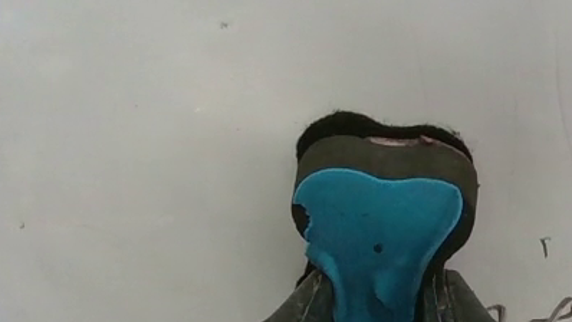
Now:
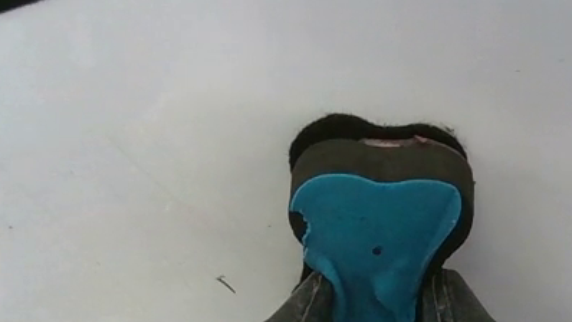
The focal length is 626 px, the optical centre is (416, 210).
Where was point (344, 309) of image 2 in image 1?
moved
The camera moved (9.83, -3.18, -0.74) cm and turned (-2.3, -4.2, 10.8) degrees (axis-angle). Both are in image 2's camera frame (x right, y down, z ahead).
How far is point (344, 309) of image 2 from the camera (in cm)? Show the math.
Same point in image 1: it moved, so can't triangulate
Depth: about 13.3 cm
